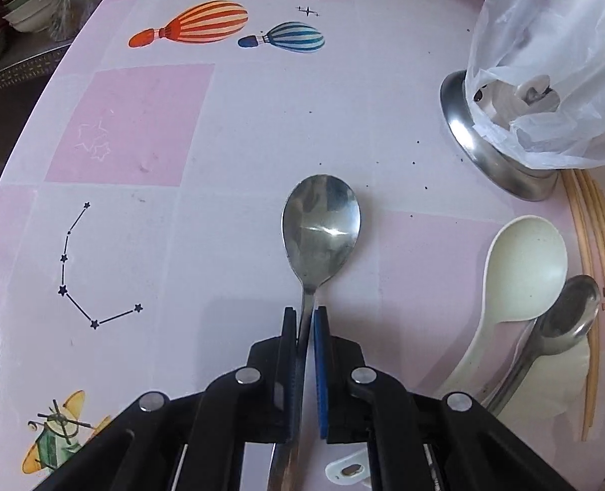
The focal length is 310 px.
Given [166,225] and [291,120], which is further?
[291,120]

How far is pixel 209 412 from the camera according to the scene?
66 mm

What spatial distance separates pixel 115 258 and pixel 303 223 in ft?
0.302

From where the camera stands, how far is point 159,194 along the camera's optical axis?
14.2 cm

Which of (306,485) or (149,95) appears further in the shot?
(149,95)

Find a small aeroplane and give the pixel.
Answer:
(57, 434)

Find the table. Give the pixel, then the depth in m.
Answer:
(127, 133), 0.150 m

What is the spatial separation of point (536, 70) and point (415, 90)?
96 mm

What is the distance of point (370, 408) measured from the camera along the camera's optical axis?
0.076 m

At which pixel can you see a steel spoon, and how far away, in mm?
(321,235), 136 mm

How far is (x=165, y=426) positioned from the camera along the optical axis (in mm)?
64

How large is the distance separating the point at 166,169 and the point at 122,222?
0.117ft

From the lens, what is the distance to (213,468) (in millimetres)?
50

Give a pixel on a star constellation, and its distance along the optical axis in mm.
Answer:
(64, 258), 125 mm

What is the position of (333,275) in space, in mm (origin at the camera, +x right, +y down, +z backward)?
(13, 13, -133)

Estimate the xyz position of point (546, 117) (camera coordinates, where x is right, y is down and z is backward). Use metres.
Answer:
(0.119, -0.062, -0.106)

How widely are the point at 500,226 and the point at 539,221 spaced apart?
29 mm

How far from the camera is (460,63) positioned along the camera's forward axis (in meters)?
0.202

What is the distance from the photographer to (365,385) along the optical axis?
3.06 inches

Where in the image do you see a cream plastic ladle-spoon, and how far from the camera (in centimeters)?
(523, 268), 14.1 centimeters

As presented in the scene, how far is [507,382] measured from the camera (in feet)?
0.424

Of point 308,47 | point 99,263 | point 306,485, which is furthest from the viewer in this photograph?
point 308,47
